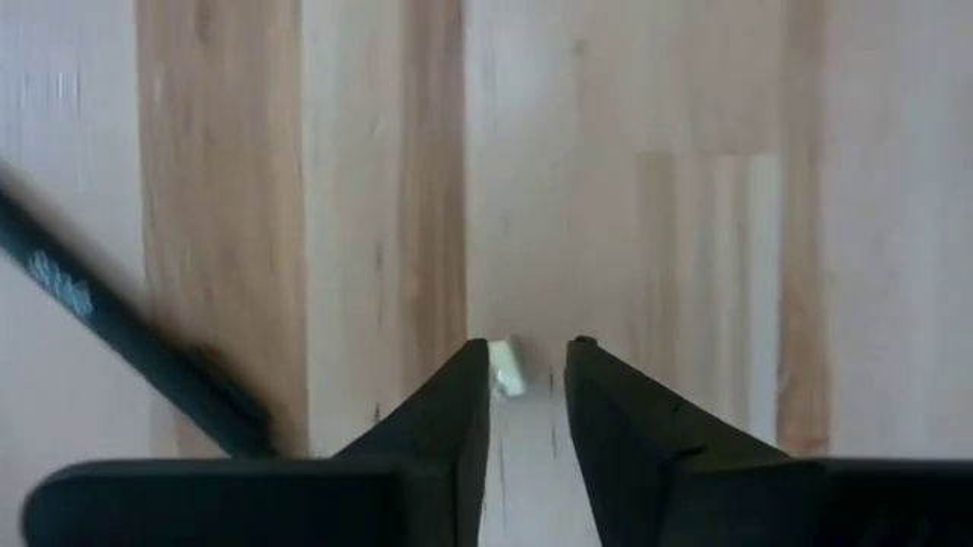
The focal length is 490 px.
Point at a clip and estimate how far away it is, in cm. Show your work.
Location: (507, 369)
Endpoints: (502, 338), (511, 397)
Size in the image = sqrt((511 - 502)^2 + (397 - 338)^2) = 60 px
Real size: about 1.6 cm
Distance from the camera = focal length * real size / size in the image = 490 * 1.6 / 60 = 13.1 cm
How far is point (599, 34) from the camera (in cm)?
13.2
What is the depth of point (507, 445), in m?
0.14
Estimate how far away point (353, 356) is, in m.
0.13
